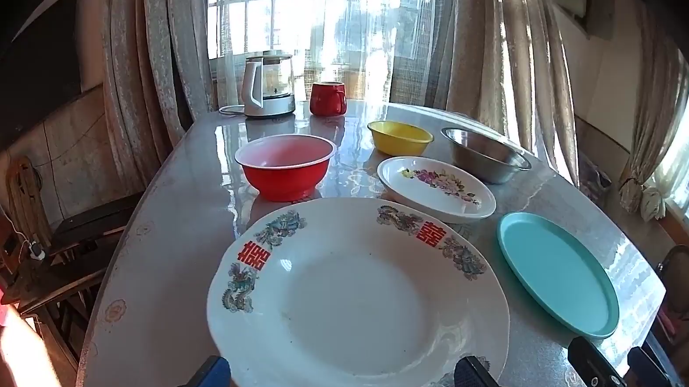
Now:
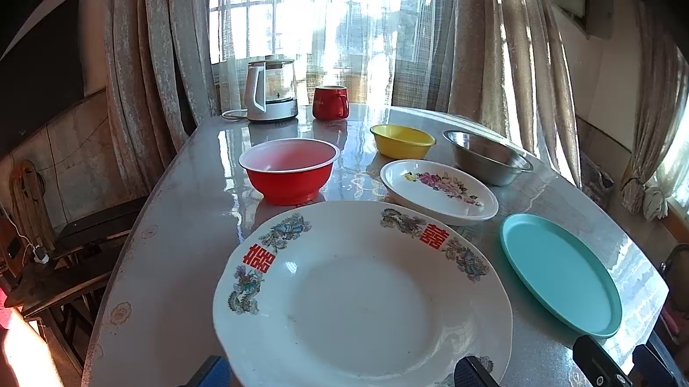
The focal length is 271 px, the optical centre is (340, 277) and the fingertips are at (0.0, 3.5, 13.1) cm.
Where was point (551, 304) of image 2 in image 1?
[549, 304]
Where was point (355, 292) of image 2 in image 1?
[351, 289]
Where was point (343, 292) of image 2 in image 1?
[339, 290]
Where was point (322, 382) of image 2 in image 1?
[317, 381]
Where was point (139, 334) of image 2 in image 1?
[133, 332]
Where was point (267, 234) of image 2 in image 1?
[262, 231]
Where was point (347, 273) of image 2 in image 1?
[343, 270]
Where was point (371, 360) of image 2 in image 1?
[367, 360]
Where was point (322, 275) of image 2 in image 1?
[318, 272]
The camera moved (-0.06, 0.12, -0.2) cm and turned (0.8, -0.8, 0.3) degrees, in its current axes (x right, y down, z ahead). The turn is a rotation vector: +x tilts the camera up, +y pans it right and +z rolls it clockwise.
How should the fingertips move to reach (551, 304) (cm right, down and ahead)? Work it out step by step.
Same point in image 1: (549, 304)
Lens distortion: too large to triangulate
Depth ≈ 21.0 cm
Right of the camera ≈ 21.3 cm
Down from the camera ≈ 2.7 cm
From the fingertips = (right, down, depth) - fingertips = (21.3, 2.7, 21.0) - (0.0, 3.5, 13.1) = (21.3, -0.8, 7.9) cm
Between the fingers? no
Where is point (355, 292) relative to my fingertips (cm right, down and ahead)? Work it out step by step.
Same point in image 1: (351, 289)
Lens distortion: small
Corrected for the turn = (351, 289) rotated by (-0.8, 0.8, -0.3) degrees = (355, 293)
Shift in y = 293 - 292 = 1 px, too small to triangulate
Depth ≈ 20.4 cm
Right of the camera = (x - centre x) * depth / focal length = (355 - 340) * 20.4 / 271 = 1.1 cm
Down from the camera = (y - centre y) * depth / focal length = (292 - 277) * 20.4 / 271 = 1.1 cm
From the fingertips = (right, down, depth) - fingertips = (1.1, 1.1, 20.4) - (0.0, 3.5, 13.1) = (1.1, -2.4, 7.3) cm
Between the fingers? no
